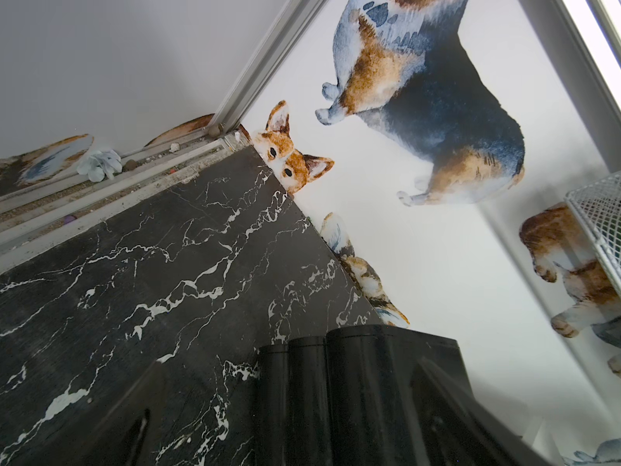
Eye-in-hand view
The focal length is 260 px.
Estimate how far from the lens the surface at (23, 188) is. 10.0in
Estimate how far from the lens the surface at (401, 302) is. 22.0in
Estimate how far from the lens the surface at (502, 106) is. 13.6in
Estimate how far from the lens the surface at (450, 281) is. 19.4in
Estimate how far from the lens the surface at (22, 58) is. 6.5in
Estimate how far from the lens the surface at (394, 302) is. 22.3in
what depth is the surface at (543, 168) at 14.3in
